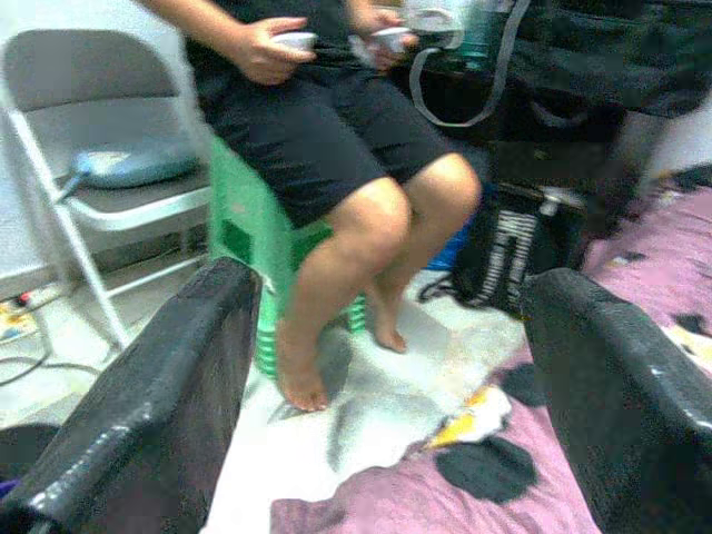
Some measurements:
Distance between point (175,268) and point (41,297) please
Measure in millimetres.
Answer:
~411 mm
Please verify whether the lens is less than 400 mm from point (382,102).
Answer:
no
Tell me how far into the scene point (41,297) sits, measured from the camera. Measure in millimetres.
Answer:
~1239 mm
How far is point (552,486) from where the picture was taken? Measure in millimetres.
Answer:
~430 mm
